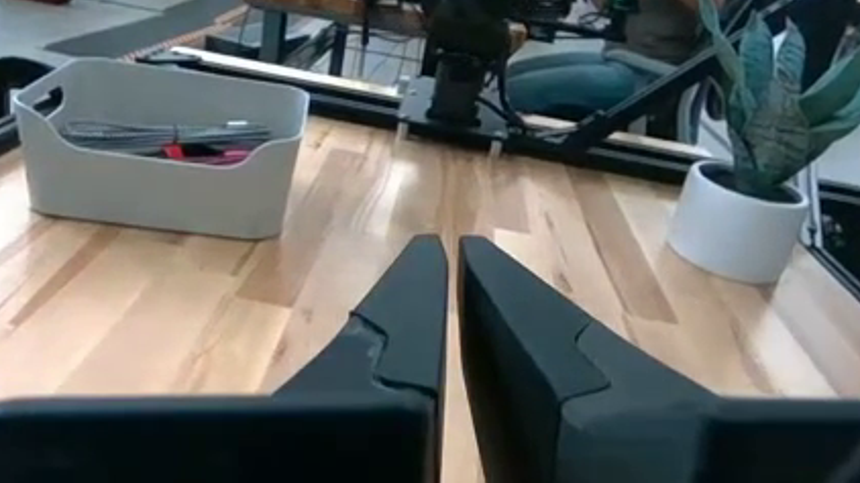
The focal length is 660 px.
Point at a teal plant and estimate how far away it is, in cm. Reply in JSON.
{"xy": [789, 121], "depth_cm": 51.2}
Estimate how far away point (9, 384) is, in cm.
31.9
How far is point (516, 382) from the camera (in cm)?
7.0
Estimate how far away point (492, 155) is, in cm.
73.4
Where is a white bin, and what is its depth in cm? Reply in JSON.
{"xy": [90, 186], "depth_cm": 44.9}
